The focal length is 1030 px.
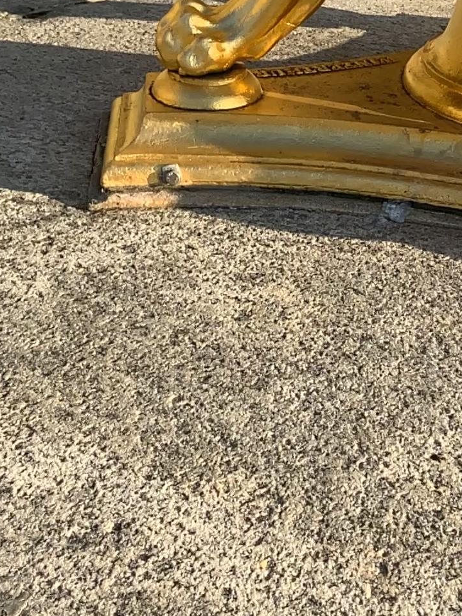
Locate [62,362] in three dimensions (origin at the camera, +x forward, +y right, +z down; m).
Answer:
(0.74, -0.12, 0.04)

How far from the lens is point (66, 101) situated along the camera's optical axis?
117 cm

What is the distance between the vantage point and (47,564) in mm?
583

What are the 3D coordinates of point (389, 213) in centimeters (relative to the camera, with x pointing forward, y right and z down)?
(91, 14, -9)

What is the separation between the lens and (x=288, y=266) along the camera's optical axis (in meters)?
0.85

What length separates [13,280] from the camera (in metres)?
0.84

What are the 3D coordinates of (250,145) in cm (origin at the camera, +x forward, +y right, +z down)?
(94, 2, -15)

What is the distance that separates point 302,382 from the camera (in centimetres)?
71

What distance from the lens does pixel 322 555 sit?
22.7 inches

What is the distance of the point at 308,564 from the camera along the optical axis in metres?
0.57

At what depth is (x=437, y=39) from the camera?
39.4 inches

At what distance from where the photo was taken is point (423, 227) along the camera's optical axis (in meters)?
0.89
